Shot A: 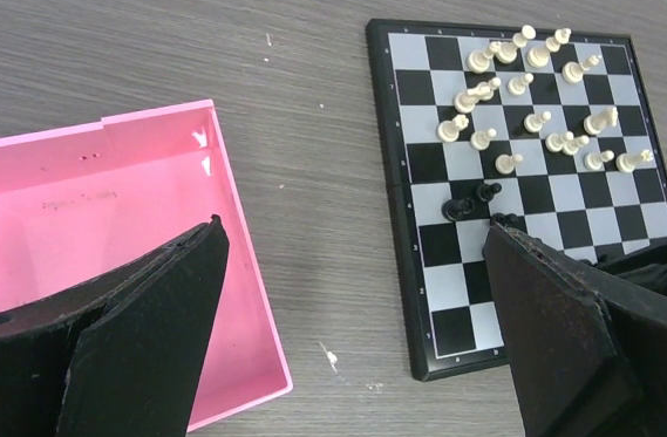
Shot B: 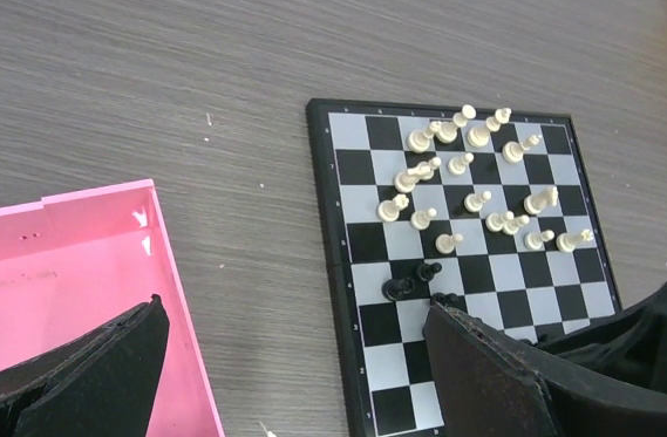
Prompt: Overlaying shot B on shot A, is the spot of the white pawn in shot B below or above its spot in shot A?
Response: below

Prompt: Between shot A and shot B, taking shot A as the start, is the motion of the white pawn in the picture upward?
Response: no

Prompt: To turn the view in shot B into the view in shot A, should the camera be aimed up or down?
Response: down

